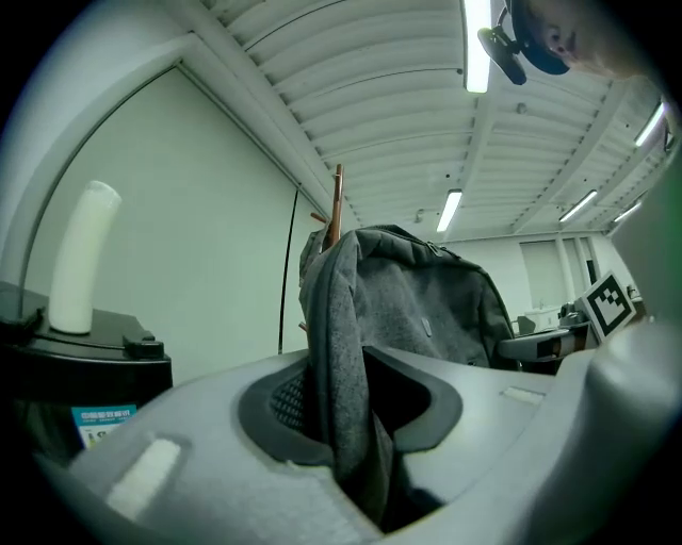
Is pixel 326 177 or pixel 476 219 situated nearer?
pixel 326 177

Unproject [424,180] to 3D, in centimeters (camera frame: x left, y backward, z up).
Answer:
(-118.8, -203.8, 130.2)

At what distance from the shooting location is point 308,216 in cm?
202.9

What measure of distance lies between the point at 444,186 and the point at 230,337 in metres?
3.157

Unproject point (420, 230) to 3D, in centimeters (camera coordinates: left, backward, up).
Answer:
(-177.8, -346.4, 89.7)

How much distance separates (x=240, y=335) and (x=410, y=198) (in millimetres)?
2919

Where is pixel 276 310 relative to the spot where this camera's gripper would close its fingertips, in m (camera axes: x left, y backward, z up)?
(0.619, -1.277, -0.325)

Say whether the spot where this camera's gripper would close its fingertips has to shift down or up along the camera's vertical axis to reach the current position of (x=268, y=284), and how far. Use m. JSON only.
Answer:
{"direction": "down", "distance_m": 0.083}

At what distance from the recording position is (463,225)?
2.986 meters

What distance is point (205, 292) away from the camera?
81.6 cm

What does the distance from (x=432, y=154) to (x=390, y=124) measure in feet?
2.249

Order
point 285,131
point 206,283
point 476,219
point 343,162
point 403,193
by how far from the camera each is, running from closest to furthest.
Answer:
point 206,283
point 285,131
point 343,162
point 403,193
point 476,219

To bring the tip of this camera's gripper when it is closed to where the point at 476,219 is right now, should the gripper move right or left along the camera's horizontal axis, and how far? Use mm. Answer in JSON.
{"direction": "right", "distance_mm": 2773}

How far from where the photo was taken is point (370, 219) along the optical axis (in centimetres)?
320.6

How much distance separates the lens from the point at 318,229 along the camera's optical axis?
223.0 centimetres

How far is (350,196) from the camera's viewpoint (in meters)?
2.527

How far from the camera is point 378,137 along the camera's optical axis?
58.54 inches

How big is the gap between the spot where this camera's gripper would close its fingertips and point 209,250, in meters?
1.167

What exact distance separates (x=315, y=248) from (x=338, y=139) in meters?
1.755

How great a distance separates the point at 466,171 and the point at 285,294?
107.35 inches

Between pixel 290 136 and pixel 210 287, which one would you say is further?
pixel 290 136

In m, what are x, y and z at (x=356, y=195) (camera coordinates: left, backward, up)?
(-0.214, -2.495, 1.212)

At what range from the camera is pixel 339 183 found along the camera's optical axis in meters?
0.544

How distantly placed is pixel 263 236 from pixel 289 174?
864 mm

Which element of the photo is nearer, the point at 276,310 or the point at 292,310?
the point at 276,310

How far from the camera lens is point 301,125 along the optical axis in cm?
134.5

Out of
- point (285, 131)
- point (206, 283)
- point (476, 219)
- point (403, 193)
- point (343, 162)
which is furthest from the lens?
point (476, 219)
